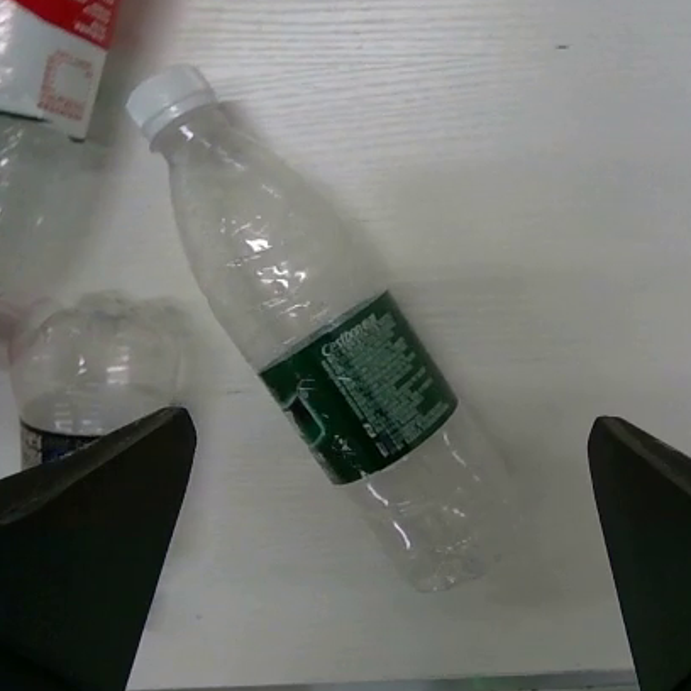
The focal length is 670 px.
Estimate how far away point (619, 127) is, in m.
0.286
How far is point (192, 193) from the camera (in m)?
0.292
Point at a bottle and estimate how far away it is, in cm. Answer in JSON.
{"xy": [293, 292], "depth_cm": 29.4}
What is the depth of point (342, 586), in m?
0.328
